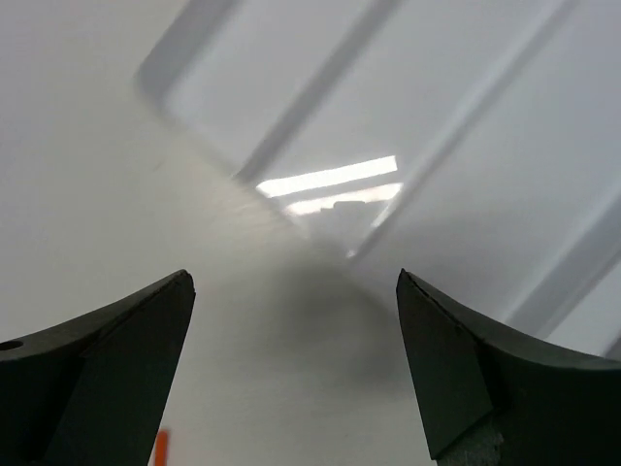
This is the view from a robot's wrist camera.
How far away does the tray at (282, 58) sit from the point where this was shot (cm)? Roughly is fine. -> 24
